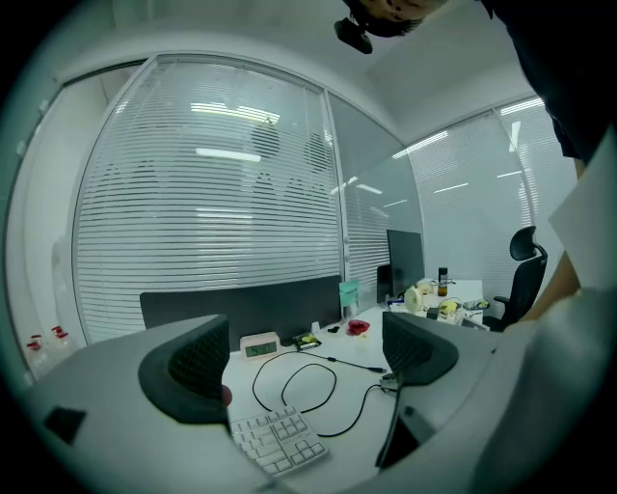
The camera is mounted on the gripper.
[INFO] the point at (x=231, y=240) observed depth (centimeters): 50.9
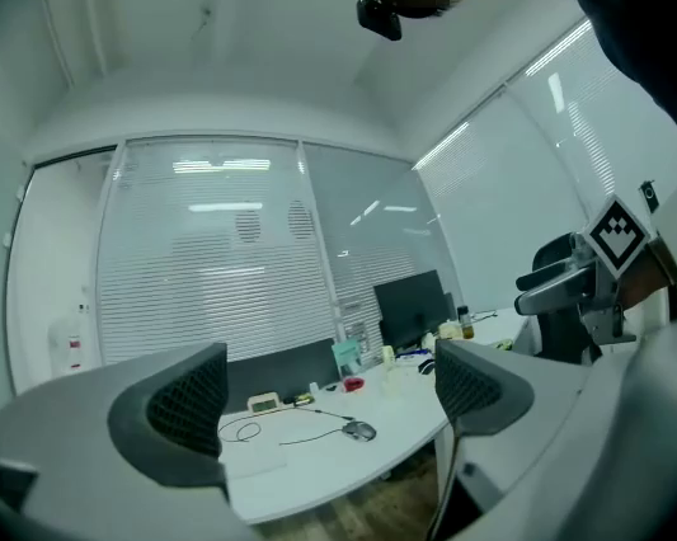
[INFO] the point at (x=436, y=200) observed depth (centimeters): 159.6
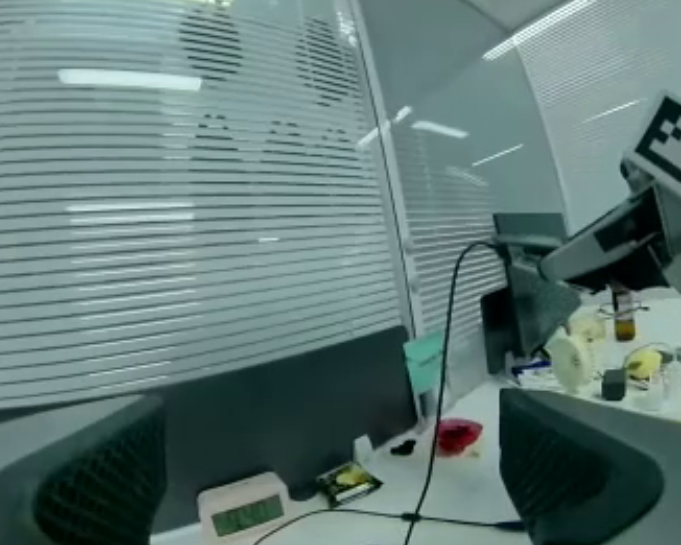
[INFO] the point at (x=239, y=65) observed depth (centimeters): 58.1
